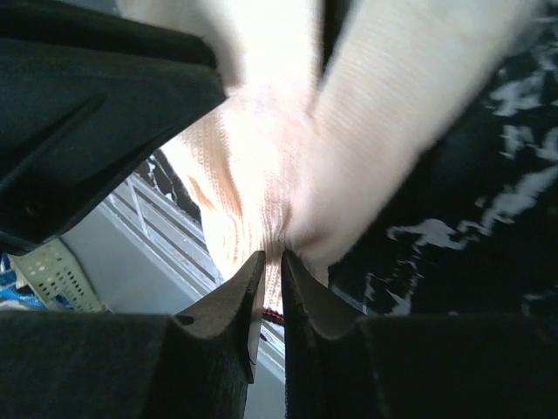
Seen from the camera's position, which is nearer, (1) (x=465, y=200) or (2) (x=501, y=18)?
(2) (x=501, y=18)

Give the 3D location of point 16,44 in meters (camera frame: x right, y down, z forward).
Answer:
(-0.064, -0.041, 0.082)

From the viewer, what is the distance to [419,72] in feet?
0.250

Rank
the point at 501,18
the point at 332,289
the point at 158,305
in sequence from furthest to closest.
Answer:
the point at 158,305 → the point at 332,289 → the point at 501,18

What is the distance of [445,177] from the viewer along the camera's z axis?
3.43 inches

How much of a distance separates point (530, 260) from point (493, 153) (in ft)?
0.095

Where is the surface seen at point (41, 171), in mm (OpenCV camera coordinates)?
(-75, -13, 106)

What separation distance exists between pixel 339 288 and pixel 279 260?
0.028 meters

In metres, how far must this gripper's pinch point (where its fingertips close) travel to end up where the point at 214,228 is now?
0.036

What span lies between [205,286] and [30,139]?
6.73 inches

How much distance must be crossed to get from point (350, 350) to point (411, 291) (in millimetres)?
90

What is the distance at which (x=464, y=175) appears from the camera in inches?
3.28

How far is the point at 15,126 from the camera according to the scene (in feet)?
0.302

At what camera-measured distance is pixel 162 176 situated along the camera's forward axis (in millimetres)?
205

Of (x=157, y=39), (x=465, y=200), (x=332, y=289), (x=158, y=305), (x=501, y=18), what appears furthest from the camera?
(x=158, y=305)

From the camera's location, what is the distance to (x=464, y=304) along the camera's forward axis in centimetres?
10.3

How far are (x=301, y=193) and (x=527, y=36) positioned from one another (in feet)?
0.240

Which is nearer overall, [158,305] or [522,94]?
[522,94]

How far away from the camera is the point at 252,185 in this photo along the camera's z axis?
0.436 ft

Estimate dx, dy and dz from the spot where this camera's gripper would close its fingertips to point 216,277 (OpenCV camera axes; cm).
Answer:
(-3.9, 2.3, 7.8)

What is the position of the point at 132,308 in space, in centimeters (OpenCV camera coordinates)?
(-22.7, 14.6, 52.2)

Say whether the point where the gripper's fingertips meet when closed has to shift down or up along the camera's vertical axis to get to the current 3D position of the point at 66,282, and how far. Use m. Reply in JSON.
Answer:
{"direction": "down", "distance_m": 0.113}

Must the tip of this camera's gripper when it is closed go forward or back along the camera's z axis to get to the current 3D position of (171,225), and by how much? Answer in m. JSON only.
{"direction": "forward", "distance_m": 0.087}

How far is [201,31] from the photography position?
11.4 cm

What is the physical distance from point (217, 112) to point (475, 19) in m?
0.084

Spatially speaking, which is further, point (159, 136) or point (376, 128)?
point (159, 136)

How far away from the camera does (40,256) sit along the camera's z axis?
2.072 ft
